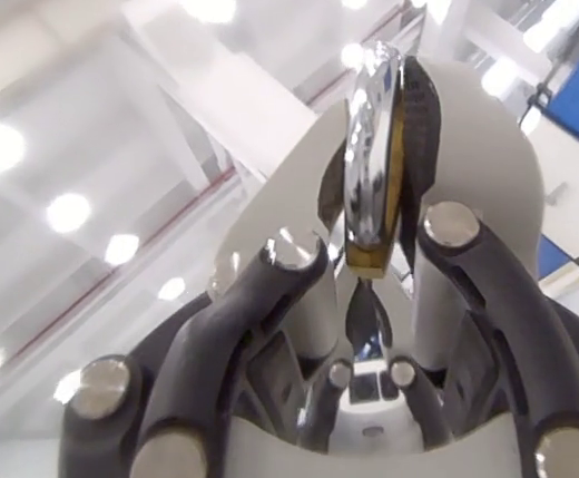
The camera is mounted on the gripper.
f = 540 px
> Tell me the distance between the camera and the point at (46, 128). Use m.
3.79
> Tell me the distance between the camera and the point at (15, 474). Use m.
5.99
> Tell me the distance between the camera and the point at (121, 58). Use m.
3.68
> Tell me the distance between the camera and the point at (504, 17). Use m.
5.87
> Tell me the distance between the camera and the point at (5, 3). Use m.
2.95
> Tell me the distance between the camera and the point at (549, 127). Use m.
3.17
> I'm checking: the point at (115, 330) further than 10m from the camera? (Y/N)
N
